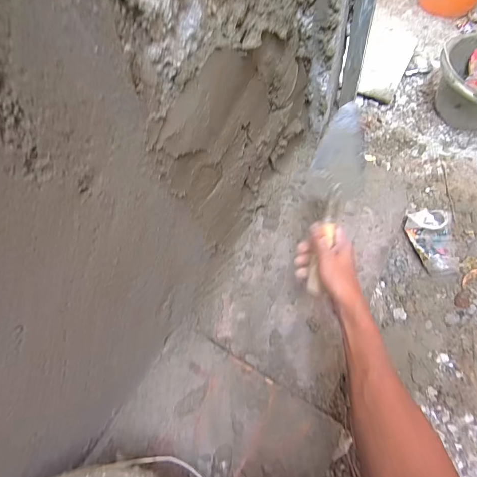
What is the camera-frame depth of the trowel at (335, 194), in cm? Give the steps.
Opposite edges: (342, 105), (318, 294)
True span across the line of sight ≈ 30.8 cm
Span in the image = sqrt((342 - 318)^2 + (294 - 105)^2) = 191 px
Focal length ≈ 340 px
Distance = focal length * true span / span in the image = 340 * 30.8 / 191 = 54.8 cm
